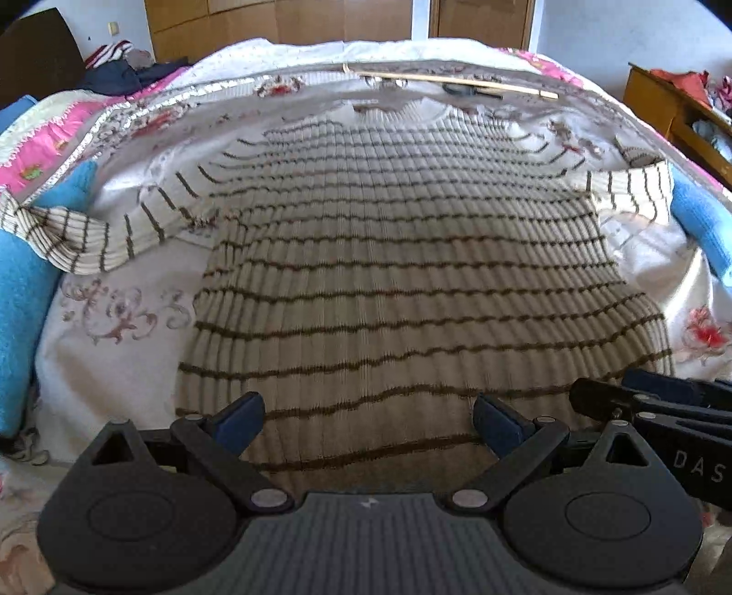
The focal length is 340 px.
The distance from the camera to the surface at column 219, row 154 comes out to 14 inches.
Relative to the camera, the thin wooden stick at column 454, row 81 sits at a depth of 22 inches.
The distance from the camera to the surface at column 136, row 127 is 20 inches.
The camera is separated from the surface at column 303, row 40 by 62 inches.
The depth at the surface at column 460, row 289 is 9 inches.
